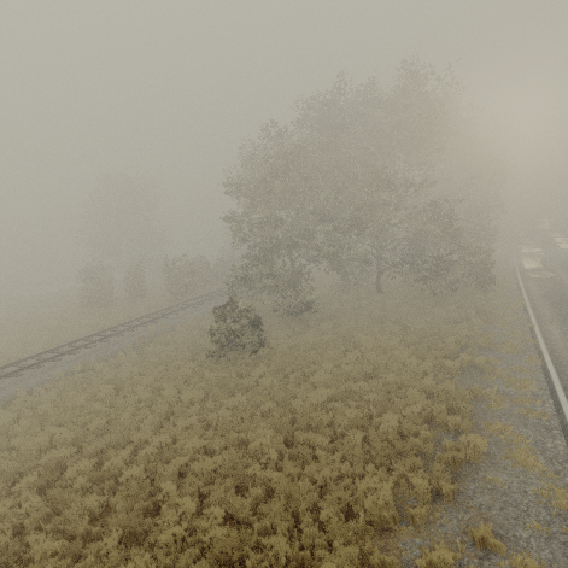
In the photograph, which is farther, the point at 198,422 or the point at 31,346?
the point at 31,346

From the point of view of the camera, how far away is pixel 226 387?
1492 centimetres

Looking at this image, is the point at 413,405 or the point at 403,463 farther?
the point at 413,405

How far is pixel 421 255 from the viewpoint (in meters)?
27.3

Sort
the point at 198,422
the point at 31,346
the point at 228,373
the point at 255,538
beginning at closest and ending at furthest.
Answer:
the point at 255,538, the point at 198,422, the point at 228,373, the point at 31,346

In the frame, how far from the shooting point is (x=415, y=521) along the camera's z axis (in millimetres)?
8227

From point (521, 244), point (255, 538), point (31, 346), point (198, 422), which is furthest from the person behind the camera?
point (521, 244)

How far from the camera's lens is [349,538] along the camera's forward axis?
8.14 metres

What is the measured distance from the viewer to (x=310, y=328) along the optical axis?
22714 mm

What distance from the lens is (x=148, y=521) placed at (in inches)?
345

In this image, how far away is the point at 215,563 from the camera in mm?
7477

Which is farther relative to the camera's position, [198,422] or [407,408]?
[198,422]

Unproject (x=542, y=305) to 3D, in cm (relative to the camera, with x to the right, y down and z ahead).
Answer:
(1416, 116, 2215)

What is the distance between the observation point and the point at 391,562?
7.29 metres

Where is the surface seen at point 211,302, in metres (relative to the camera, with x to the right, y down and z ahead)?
(-6.02, 1.46, 31.43)

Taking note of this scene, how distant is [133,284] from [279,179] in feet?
70.4

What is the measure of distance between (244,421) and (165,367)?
7.29 m

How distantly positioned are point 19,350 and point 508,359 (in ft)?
86.7

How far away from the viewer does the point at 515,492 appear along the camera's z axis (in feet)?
29.1

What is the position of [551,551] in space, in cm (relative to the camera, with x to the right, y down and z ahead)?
(479, 481, 739)

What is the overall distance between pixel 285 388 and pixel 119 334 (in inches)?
538

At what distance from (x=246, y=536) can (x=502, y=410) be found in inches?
334
